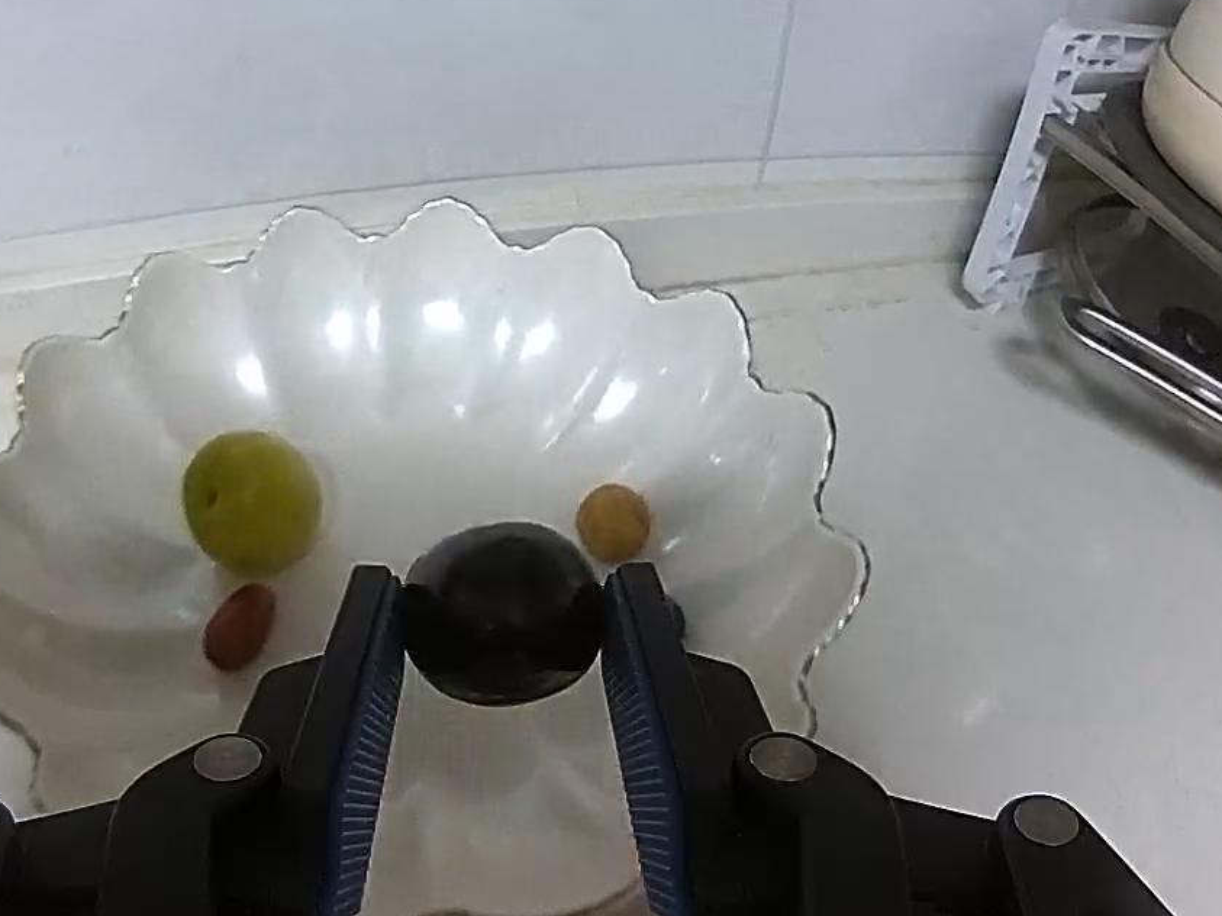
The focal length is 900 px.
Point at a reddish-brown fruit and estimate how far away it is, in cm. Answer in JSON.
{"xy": [235, 636], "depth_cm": 26.9}
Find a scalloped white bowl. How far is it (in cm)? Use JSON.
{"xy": [452, 376], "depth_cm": 36.6}
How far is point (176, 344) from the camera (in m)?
0.336
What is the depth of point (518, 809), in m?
0.237
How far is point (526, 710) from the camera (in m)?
0.268
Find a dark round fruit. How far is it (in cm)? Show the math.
Location: (500, 610)
Endpoints: (500, 523), (500, 705)
Apparent size = 705 − 523 = 182 px
Real size ≈ 2.5 cm
Distance = focal length × real size ÷ apparent size = 900 × 2.5 ÷ 182 = 12.4 cm
